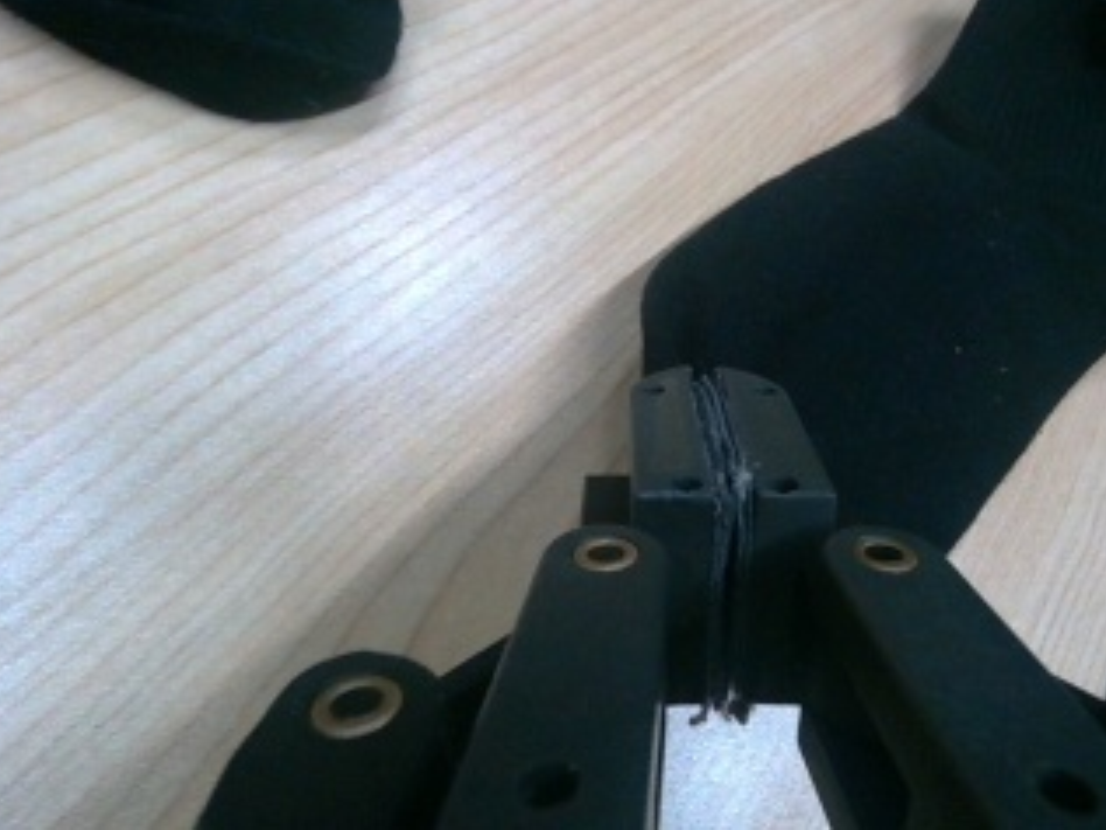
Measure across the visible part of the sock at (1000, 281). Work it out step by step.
Real size: about 8.2 cm
Edges: (850, 141), (1091, 366)
Apparent size = sqrt((1091 - 850)^2 + (366 - 141)^2) = 330 px
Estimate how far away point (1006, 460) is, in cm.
16.2
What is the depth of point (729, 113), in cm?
18.7
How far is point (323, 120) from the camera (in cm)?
14.3
